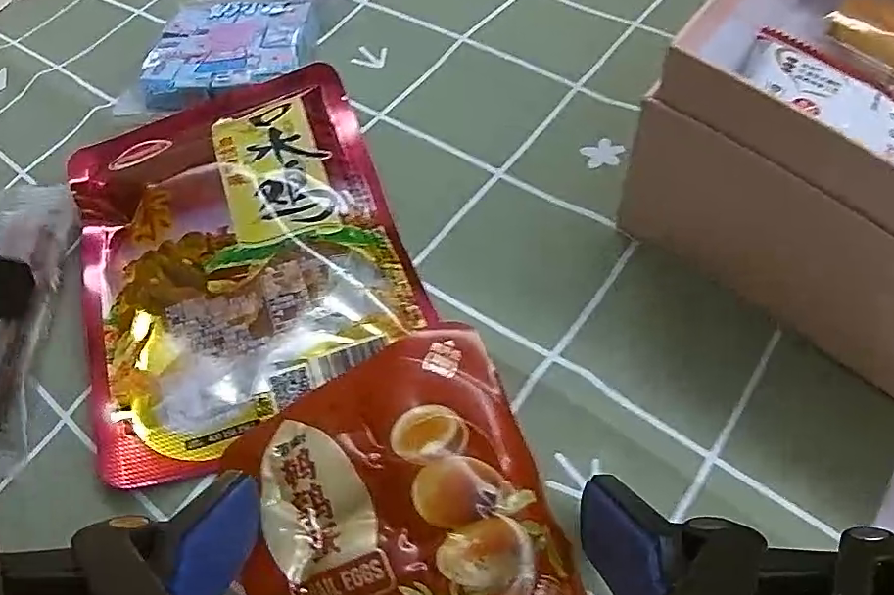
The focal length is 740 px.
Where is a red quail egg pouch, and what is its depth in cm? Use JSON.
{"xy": [408, 515], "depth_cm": 15.1}
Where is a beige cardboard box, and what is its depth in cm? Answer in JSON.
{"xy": [848, 260], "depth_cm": 15.7}
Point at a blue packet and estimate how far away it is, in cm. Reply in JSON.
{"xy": [233, 43], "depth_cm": 25.4}
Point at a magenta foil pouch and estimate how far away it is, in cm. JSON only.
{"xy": [241, 260], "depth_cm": 19.7}
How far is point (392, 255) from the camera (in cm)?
20.5
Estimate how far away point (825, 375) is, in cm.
17.9
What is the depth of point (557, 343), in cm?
19.2
